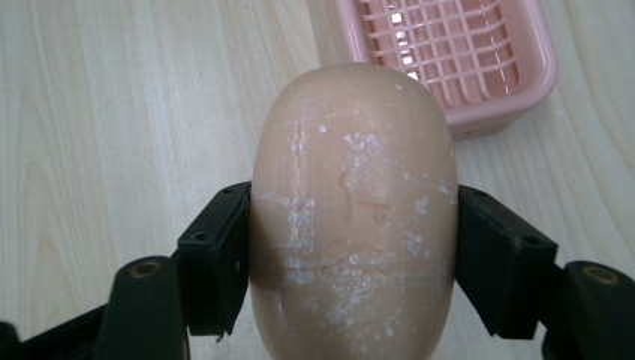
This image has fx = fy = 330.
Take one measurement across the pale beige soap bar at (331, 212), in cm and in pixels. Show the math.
Real span ~ 5.2 cm
Endpoints: (250, 212), (456, 212)
Span in the image = 456 - 250 = 206 px
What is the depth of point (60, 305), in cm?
16.9
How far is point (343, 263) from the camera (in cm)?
7.2
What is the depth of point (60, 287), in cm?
17.0
